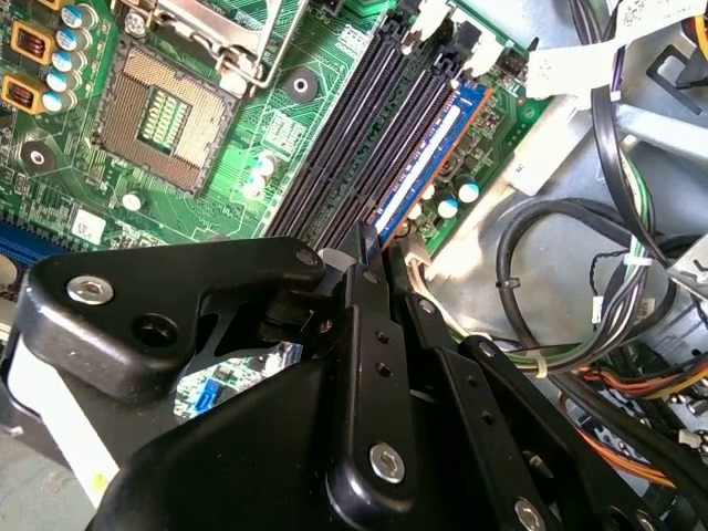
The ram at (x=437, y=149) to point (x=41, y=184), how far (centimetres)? 15.5 centimetres.
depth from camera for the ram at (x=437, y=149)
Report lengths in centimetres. 14.9 centimetres.
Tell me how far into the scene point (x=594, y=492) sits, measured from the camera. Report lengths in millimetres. 79 millimetres.
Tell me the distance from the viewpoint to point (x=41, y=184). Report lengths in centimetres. 17.3 centimetres.
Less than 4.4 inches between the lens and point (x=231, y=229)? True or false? False.
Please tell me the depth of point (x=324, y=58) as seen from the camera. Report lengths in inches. 5.9 inches.
